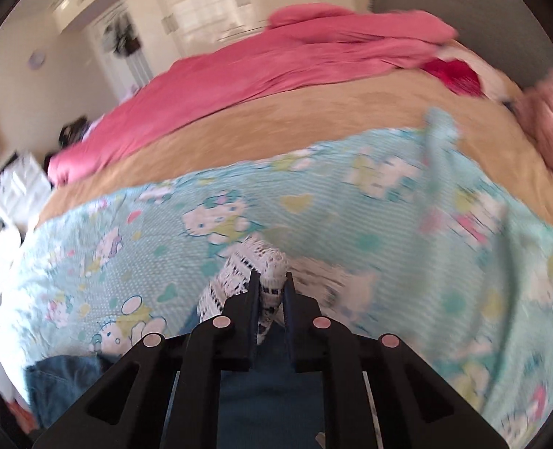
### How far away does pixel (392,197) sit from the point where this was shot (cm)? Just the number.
23.1

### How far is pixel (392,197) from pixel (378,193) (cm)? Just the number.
1.7

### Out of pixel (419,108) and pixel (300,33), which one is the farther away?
pixel (300,33)

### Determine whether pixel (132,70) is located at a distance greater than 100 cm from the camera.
yes

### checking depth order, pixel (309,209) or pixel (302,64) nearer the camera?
pixel (309,209)

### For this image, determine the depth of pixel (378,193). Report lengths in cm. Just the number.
24.1

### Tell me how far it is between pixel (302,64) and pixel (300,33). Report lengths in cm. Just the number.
25.2

